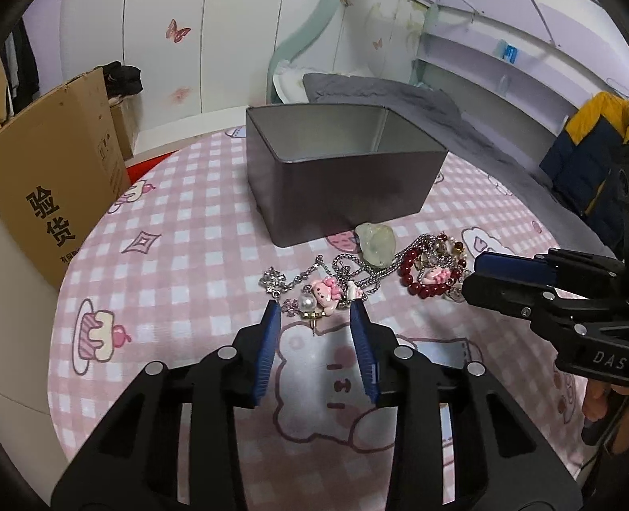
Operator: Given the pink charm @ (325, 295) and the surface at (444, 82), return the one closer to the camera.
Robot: the pink charm @ (325, 295)
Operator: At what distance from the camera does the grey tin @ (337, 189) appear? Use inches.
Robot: approximately 5.8 inches
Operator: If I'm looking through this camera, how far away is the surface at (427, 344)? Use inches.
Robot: approximately 5.4 inches
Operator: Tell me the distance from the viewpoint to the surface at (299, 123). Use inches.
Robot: approximately 7.7 inches
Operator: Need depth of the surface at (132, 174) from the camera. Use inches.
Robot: approximately 31.5 inches
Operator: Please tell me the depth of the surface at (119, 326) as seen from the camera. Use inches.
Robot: approximately 4.5 inches
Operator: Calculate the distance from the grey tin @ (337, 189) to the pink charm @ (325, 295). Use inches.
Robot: approximately 2.5 inches
